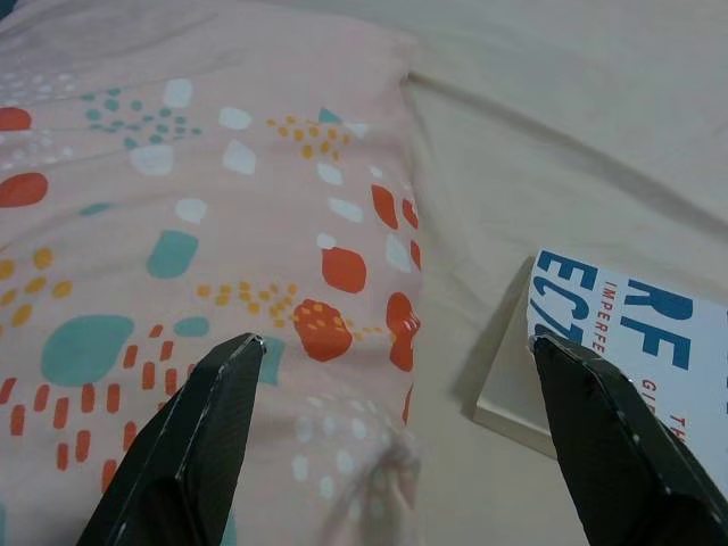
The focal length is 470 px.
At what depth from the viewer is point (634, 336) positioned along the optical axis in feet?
0.965

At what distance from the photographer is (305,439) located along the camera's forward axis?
0.166m

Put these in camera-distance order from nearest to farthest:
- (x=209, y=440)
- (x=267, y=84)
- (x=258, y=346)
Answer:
(x=209, y=440), (x=258, y=346), (x=267, y=84)

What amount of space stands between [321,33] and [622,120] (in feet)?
1.058

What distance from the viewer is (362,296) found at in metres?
0.233

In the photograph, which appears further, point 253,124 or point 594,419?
point 253,124

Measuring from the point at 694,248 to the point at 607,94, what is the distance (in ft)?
0.795

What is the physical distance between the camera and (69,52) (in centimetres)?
31.1

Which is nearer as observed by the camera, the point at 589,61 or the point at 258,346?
the point at 258,346

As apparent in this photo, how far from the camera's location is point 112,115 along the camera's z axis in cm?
25.3

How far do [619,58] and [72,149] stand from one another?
0.618 m

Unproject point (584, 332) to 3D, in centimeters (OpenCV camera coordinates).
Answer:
(14.0, 3.8, 30.1)

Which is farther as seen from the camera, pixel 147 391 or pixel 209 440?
pixel 147 391

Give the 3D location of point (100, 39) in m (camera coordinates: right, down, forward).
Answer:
(-0.194, -0.171, 0.337)

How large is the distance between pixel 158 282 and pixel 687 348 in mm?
299

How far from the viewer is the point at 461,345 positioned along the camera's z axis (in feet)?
1.041

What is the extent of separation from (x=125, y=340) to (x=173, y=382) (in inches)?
0.99

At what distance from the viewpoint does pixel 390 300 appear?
0.246 meters

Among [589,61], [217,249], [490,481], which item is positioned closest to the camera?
[217,249]

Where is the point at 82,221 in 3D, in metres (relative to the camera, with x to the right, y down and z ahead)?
(-0.121, -0.022, 0.197)

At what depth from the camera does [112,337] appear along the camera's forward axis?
16.5 centimetres

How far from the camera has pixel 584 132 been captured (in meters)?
0.472

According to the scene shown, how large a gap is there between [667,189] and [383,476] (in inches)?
14.86
